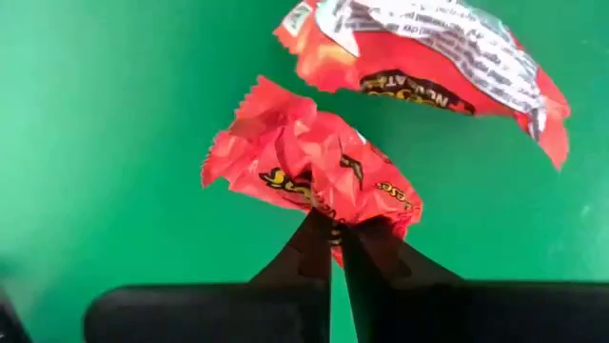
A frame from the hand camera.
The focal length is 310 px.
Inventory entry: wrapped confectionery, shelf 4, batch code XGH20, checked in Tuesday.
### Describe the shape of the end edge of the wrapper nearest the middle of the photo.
Jagged, zigzag edge

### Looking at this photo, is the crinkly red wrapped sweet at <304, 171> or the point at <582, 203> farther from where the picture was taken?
the point at <582, 203>

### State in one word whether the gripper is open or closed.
Closed

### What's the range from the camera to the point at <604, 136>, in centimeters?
roughly 10.2 centimetres

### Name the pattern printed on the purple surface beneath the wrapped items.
The surface is plain green, not purple.

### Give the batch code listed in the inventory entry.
The batch code listed is XGH20.

